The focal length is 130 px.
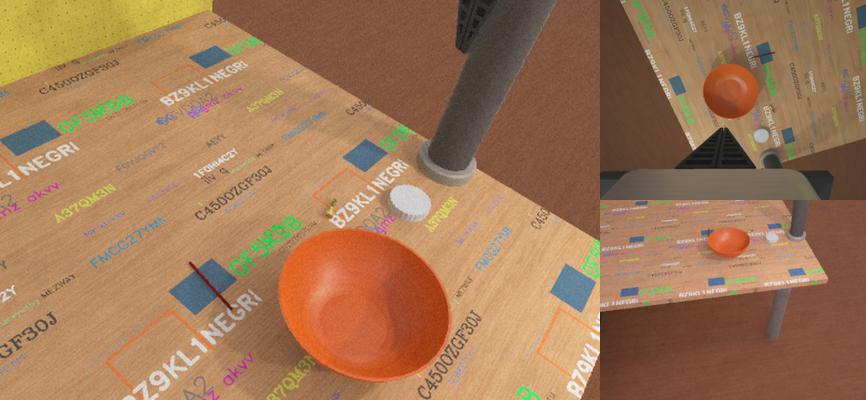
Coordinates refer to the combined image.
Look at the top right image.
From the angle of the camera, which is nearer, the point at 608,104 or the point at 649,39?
the point at 649,39

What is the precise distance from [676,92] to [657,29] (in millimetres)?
218

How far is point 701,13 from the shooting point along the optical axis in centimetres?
43.8

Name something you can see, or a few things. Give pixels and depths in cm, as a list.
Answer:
- bowl (730,91): 49.6 cm
- bolt (771,108): 50.6 cm
- cap (761,135): 52.8 cm

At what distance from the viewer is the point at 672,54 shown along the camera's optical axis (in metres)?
0.470

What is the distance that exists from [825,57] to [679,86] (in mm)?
530

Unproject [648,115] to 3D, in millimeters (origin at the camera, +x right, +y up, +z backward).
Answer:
(-936, -172, -1488)

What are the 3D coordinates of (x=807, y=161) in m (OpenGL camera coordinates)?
(0.895, -0.736, -1.614)

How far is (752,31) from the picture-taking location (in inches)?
17.72

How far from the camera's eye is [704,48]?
1.525 ft

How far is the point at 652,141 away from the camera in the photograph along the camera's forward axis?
1.568 m

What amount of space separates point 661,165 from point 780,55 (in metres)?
1.840

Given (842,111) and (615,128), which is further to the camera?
(615,128)

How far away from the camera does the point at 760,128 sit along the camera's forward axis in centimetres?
52.4

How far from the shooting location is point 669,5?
433 millimetres

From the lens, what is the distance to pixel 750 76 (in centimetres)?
43.9

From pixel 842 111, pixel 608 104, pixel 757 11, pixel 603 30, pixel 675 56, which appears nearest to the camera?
pixel 757 11

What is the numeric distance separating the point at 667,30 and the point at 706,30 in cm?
13.0
